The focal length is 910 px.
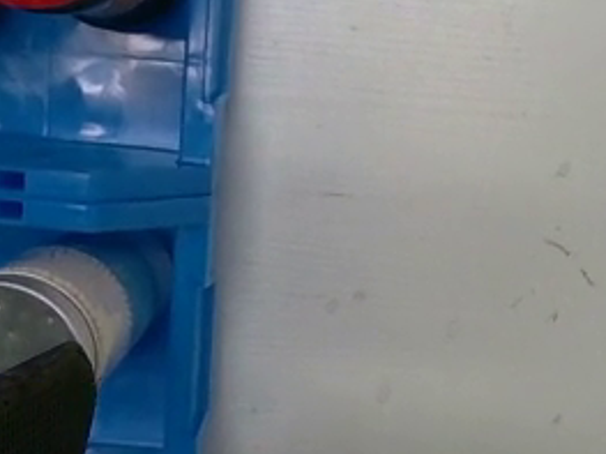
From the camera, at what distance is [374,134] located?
0.445 meters

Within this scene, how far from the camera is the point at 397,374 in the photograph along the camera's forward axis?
0.462m

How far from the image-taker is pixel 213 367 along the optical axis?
0.467 metres

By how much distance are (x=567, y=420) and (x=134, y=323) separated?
0.232 m

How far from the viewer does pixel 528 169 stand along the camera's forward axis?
0.443m

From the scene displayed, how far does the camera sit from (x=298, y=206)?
17.82 inches

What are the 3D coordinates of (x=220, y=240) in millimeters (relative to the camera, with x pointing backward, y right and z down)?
(-458, -40, 7)

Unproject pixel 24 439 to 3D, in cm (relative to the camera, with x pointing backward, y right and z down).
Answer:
(-12.8, -3.8, 2.9)

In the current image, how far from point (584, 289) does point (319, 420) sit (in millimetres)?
153

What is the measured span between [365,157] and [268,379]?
12.4cm

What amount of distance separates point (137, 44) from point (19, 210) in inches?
5.02

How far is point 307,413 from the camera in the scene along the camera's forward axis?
0.467m

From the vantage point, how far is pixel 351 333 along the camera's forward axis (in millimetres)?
460

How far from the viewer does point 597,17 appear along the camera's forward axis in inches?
16.95

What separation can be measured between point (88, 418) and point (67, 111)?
31.7 cm

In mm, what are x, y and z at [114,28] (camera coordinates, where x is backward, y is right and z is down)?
(-438, -87, -92)

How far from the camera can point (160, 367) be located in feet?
1.524

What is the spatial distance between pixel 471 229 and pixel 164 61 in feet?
0.557
